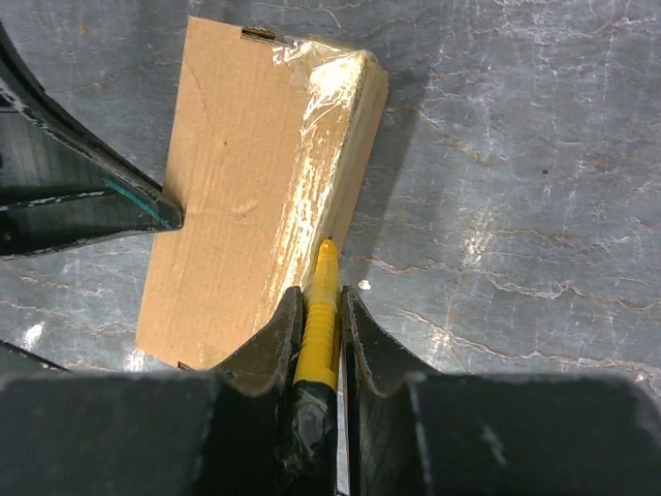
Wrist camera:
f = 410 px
[request] As seen in the photo, which lies farther from the camera: the box near x=239, y=176 or the spot at pixel x=102, y=275?
[reply] The spot at pixel x=102, y=275.
[request] Which is further into the scene, the spot at pixel x=385, y=326 or the yellow cutter near x=325, y=273?
[reply] The spot at pixel x=385, y=326.
[request] Does the spot at pixel x=597, y=477 or the spot at pixel x=191, y=289 sit farther from the camera?
[reply] The spot at pixel x=191, y=289.
[request] Is the spot at pixel x=569, y=105 farther from the camera than the spot at pixel x=133, y=103, or is it the other way around?
[reply] The spot at pixel x=133, y=103.
[request] Find the distance between the spot at pixel x=576, y=32 and the camera. Roughly is fine.
[reply] Roughly 19 centimetres.
